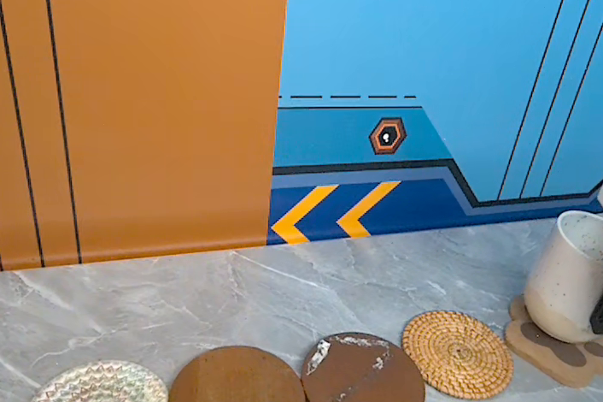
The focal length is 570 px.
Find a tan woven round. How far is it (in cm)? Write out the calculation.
Position in the image: (462, 358)
Edges: (419, 315), (497, 394)
Apparent span = √((497 − 419)² + (394 − 315)²) = 111 px
Real span ≈ 10.4 cm
Distance = focal length × real span ÷ apparent span = 570 × 10.4 ÷ 111 = 53.4 cm
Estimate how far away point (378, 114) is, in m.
0.64
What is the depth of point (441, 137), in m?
0.69
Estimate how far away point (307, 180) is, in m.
0.66
